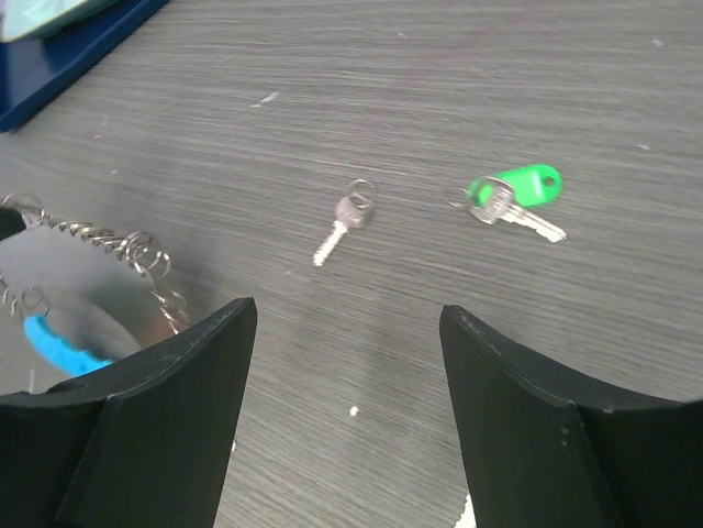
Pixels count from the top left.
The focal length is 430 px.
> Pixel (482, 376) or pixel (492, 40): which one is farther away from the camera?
pixel (492, 40)
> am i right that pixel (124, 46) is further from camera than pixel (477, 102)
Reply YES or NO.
YES
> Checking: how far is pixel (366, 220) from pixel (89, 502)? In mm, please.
216 mm
